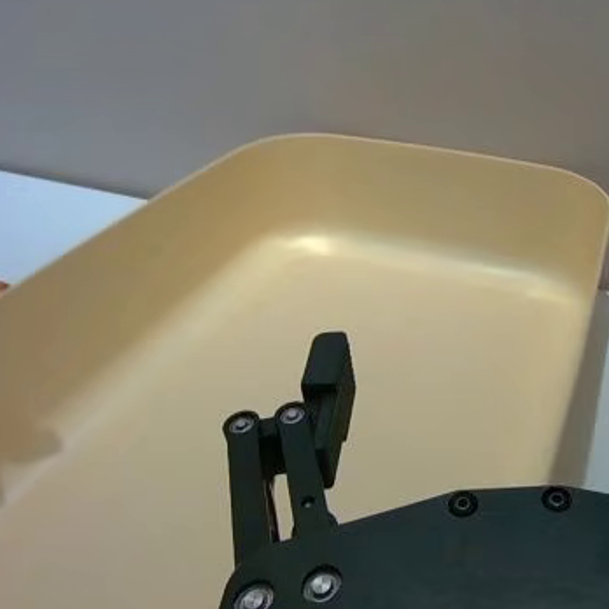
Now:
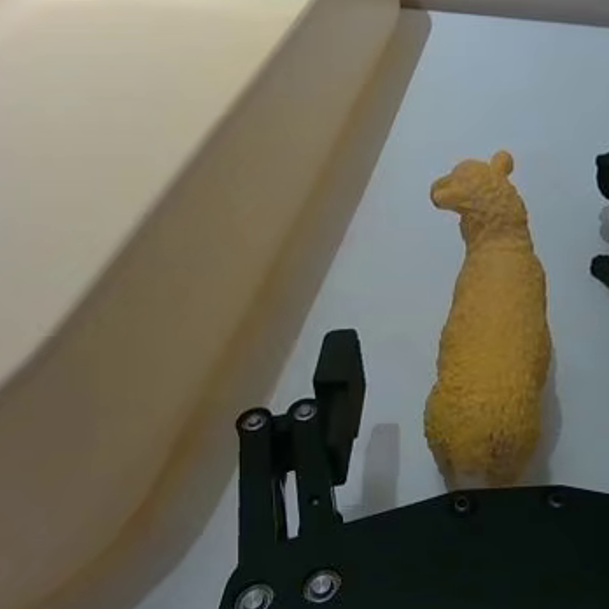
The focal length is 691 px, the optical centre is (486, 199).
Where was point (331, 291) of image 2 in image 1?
hidden
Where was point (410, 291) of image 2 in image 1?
out of view
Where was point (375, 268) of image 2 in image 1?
hidden
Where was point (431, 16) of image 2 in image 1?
out of view
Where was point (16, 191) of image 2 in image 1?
hidden
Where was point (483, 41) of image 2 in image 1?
out of view
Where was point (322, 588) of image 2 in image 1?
on the gripper
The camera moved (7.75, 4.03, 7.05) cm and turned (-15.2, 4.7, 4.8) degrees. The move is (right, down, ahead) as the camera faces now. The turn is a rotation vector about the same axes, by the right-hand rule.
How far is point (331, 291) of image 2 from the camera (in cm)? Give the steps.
Same point in image 1: hidden, so can't triangulate
Depth by eye: about 24.7 cm
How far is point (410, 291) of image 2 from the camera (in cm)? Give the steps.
Same point in image 1: out of view, so can't triangulate
Depth by eye: about 24.8 cm
